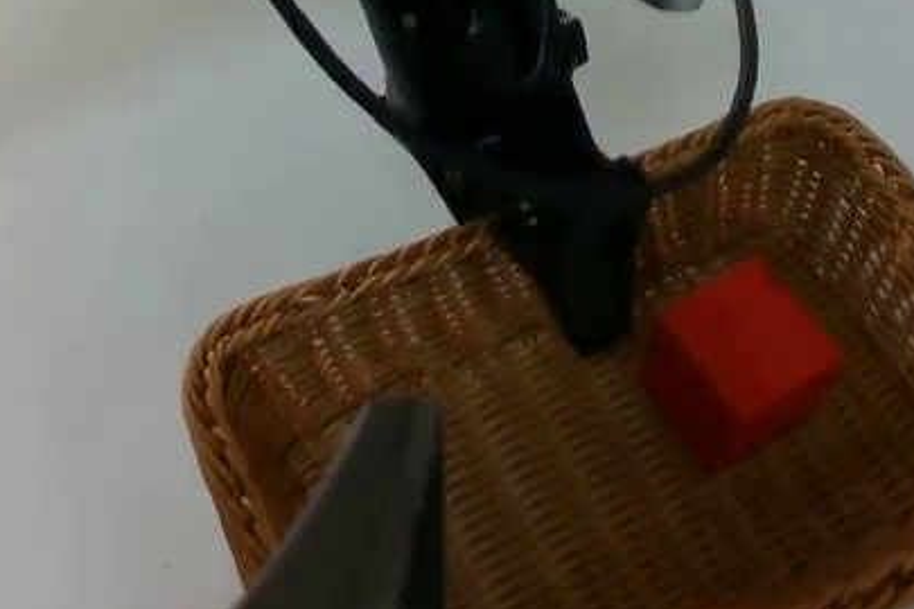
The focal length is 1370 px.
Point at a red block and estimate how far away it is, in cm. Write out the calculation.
Location: (739, 368)
Opposite edges: (666, 419), (802, 308)
Size in the image = sqrt((802 - 666)**2 + (419 - 308)**2) = 176 px
Physical size ~ 6.8 cm
Depth = focal length * physical size / size in the image = 1370 * 6.8 / 176 = 52.9 cm
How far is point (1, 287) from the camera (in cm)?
56.3
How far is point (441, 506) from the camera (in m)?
0.095
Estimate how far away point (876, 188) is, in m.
0.537
